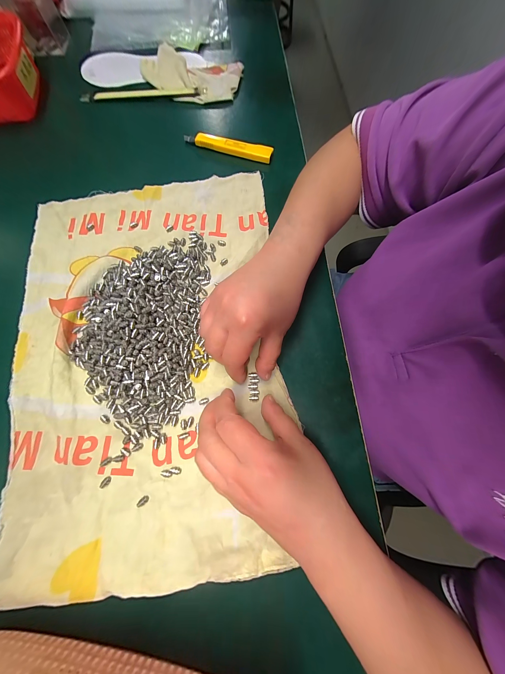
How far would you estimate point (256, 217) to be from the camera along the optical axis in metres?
0.283

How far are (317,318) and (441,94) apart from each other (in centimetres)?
22.1

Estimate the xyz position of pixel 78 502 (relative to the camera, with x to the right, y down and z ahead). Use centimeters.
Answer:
(-16.4, 15.5, 20.2)

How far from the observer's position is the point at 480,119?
0.527 ft

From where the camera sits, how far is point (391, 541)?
1.443 ft

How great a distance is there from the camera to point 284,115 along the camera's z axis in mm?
346

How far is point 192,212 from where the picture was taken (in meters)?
0.290

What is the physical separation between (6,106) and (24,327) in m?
0.353

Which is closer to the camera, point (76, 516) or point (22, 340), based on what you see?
point (76, 516)

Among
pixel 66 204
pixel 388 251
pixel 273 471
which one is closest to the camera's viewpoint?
pixel 273 471

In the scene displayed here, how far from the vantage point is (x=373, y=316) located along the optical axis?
0.756 feet

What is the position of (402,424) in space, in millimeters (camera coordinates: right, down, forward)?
(134, 79, 192)

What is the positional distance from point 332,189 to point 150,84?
0.404m

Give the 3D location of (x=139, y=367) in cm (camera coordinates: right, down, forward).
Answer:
(-11.9, 3.2, 22.6)

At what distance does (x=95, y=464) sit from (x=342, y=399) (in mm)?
258

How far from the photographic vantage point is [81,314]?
25.1 cm

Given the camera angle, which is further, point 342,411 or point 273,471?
point 342,411

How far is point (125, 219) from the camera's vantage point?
0.947 ft

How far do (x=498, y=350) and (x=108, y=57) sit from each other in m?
0.711

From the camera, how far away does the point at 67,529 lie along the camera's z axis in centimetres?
19.6

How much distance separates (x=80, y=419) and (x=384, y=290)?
0.343 meters

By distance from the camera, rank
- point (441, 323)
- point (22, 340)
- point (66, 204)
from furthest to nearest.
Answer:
point (66, 204), point (22, 340), point (441, 323)

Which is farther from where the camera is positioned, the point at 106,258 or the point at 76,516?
the point at 106,258
